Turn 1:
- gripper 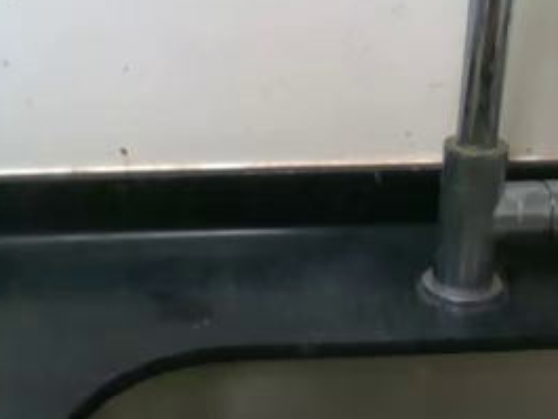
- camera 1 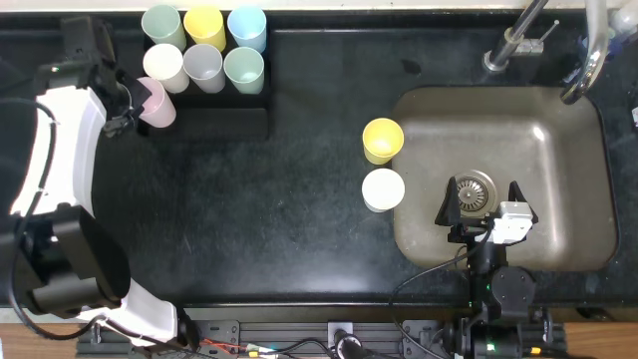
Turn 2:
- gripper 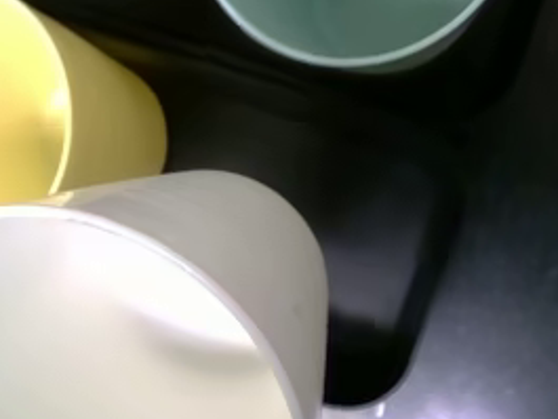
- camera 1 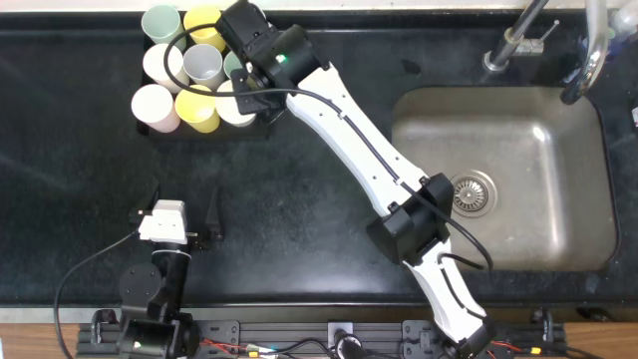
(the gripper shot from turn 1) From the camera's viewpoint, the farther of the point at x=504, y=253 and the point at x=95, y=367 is the point at x=504, y=253.
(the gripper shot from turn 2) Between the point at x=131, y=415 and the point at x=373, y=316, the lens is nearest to the point at x=131, y=415.
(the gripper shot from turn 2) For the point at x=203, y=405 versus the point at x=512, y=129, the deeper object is the point at x=512, y=129.
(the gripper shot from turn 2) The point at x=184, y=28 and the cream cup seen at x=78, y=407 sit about 6.0 inches from each other.
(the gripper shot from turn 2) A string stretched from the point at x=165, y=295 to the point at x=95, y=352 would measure 0.8 inches.
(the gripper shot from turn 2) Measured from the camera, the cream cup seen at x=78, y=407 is 5.6 inches away.
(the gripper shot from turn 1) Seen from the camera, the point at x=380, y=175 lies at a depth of 18.8 inches.
